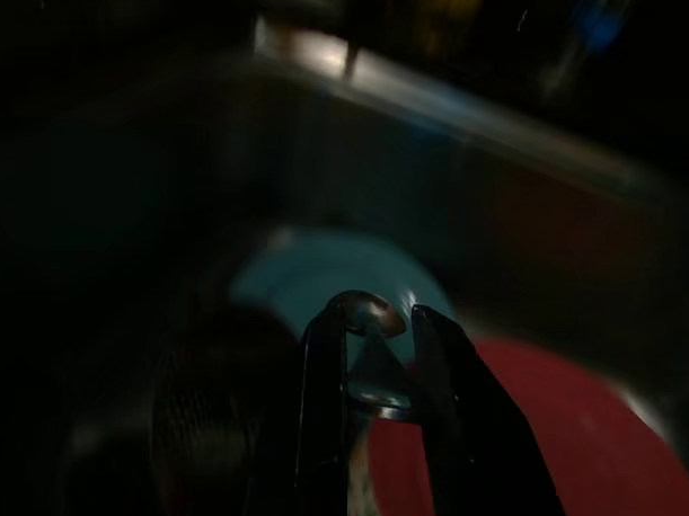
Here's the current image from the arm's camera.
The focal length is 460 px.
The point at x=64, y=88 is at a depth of 0.25 metres.
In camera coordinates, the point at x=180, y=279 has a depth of 0.39 metres.
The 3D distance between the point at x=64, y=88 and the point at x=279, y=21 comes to 0.19 metres.
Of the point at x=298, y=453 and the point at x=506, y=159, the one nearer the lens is the point at x=298, y=453.
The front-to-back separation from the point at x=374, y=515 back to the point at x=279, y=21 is 0.13 metres.
